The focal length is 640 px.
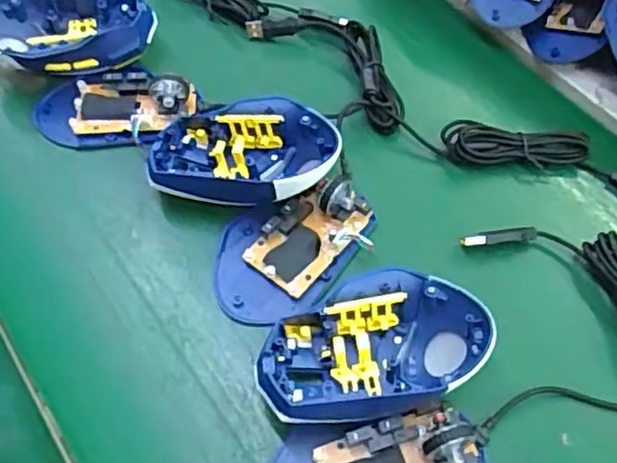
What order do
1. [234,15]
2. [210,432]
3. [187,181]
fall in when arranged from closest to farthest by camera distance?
[210,432] → [187,181] → [234,15]

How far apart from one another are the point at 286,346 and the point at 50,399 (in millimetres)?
129

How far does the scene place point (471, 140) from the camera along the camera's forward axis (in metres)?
0.427

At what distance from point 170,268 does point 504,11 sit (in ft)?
1.022

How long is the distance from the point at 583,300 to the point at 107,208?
0.303m

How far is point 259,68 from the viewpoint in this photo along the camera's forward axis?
1.649ft

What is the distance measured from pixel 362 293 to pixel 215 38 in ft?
0.874

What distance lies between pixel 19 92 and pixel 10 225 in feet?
0.383

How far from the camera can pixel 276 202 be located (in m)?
0.405

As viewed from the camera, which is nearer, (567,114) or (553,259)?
(553,259)

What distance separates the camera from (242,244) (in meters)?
0.401

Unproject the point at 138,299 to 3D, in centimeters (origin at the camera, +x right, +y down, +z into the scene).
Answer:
(-9.9, 3.9, 39.2)

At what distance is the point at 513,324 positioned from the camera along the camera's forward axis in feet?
1.224

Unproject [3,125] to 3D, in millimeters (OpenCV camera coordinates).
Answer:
(-208, -73, 462)

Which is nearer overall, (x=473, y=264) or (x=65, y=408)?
(x=65, y=408)

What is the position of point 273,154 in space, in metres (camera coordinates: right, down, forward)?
(-0.023, -0.051, 0.424)

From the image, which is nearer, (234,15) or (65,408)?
(65,408)

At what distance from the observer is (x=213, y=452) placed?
1.132 ft

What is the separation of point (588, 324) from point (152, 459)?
254mm

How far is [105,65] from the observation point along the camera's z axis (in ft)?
1.535

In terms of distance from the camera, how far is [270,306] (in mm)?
381

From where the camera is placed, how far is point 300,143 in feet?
1.385

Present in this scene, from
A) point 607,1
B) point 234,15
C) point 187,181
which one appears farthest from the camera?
point 234,15
